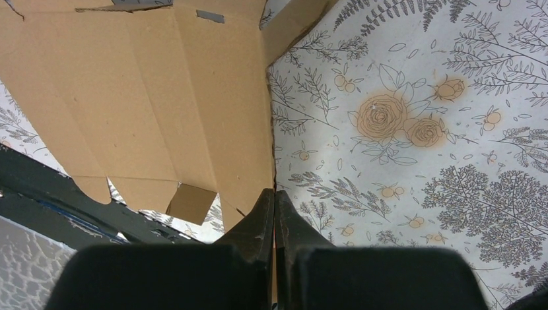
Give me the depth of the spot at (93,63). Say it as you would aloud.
twenty-five centimetres
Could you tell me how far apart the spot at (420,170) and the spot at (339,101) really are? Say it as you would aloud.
ten centimetres
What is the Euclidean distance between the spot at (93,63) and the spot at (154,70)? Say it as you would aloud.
six centimetres
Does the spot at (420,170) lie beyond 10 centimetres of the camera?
yep
